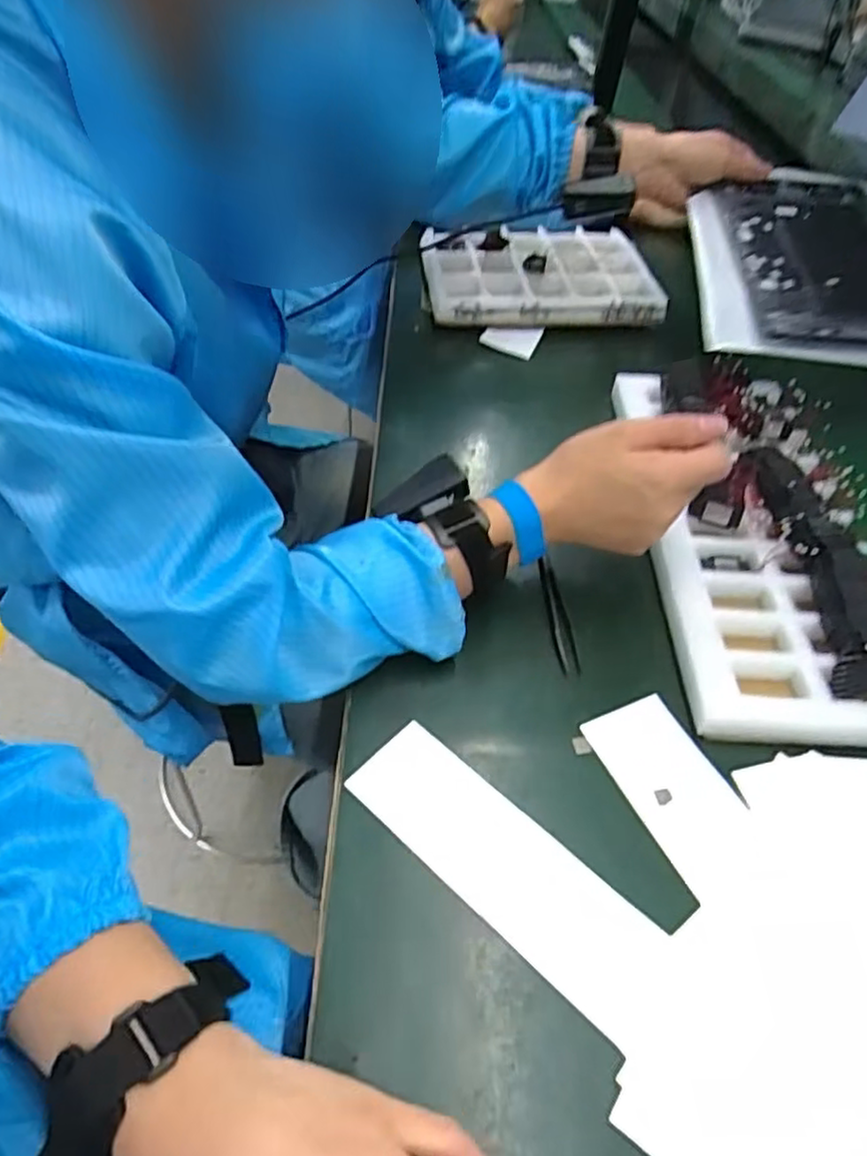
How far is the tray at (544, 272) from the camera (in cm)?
79.9
